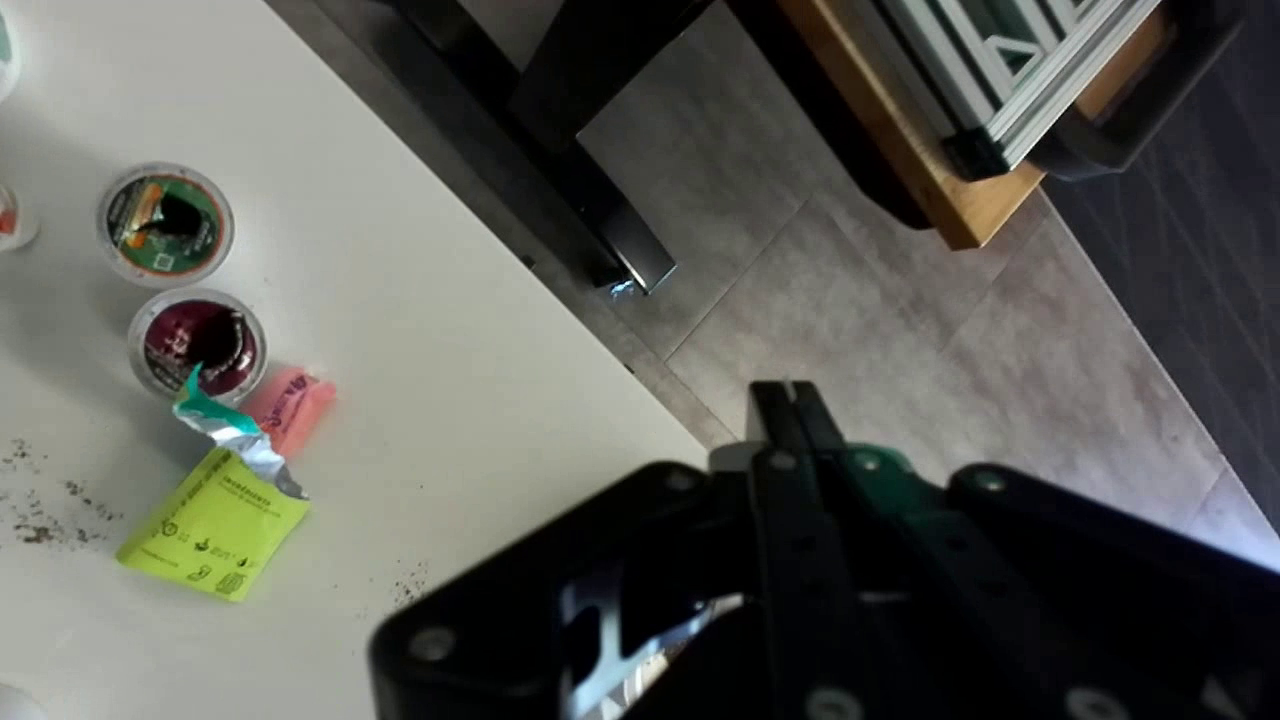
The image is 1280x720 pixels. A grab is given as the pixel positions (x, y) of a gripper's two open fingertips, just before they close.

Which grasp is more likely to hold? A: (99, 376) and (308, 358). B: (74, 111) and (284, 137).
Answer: A

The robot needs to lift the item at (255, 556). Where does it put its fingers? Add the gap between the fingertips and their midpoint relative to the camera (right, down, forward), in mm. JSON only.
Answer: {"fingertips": [[114, 377], [293, 369]], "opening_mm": 68, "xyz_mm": [-190, 5, 319]}

